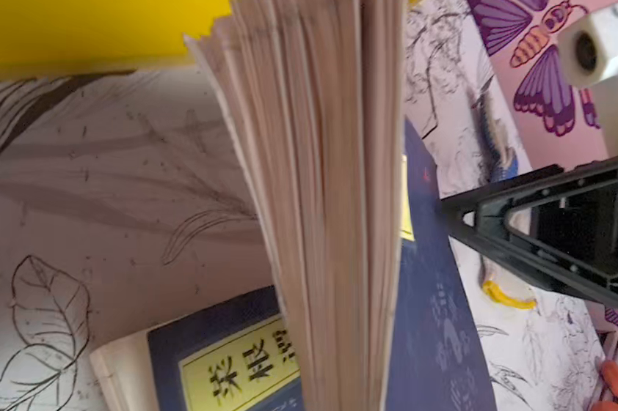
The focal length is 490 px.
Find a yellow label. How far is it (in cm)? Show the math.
Pixel: (241, 369)
Edge pixels: (219, 341), (251, 406)
Size in pixels = √((251 − 219)² + (406 − 341)²) = 72 px
True size ≈ 3.0 cm
Depth = focal length × true size / size in pixels = 490 × 3.0 / 72 = 20.4 cm
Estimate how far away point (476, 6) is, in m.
0.654
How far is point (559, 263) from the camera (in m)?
0.233
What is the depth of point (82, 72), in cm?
23.1
